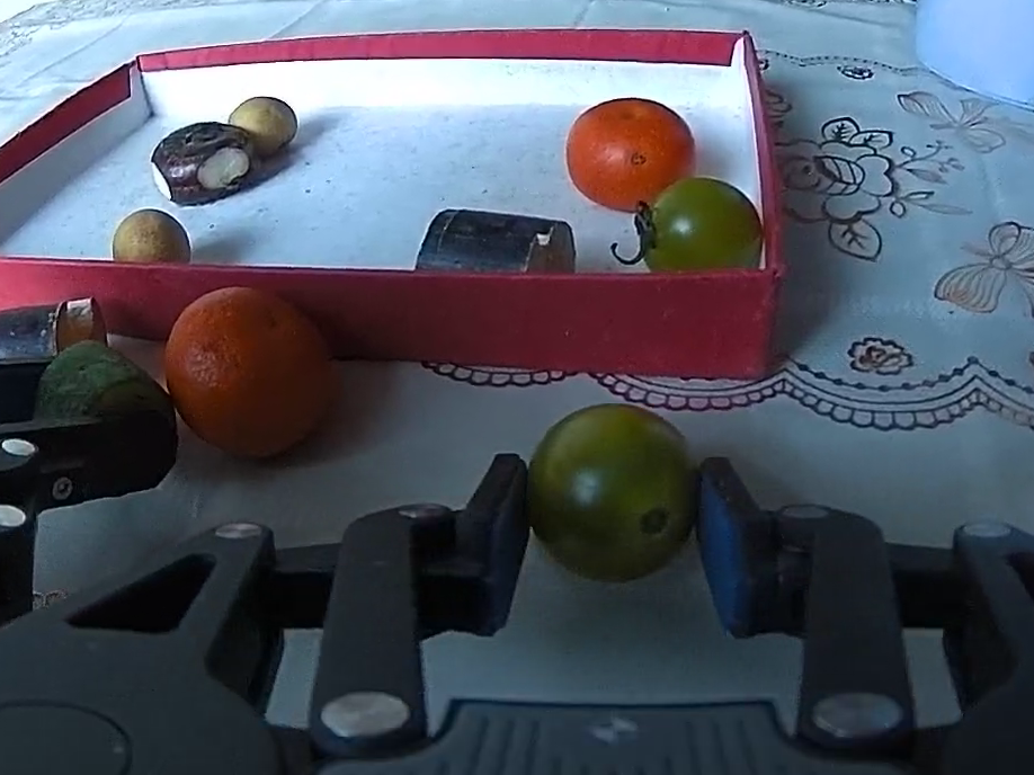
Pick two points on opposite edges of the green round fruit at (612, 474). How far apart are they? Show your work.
Physical size ≈ 2.9 cm
Endpoints: (612, 404), (612, 580)
Size in the image = 580 − 404 = 176 px
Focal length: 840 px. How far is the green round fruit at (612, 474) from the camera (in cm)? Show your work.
Depth = focal length × physical size / size in the image = 840 × 2.9 / 176 = 13.8 cm
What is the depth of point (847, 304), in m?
0.245
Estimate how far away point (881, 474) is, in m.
0.186
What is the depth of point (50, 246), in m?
0.291
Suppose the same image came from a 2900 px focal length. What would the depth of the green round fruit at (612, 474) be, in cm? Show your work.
Depth = focal length × physical size / size in the image = 2900 × 2.9 / 176 = 47.8 cm
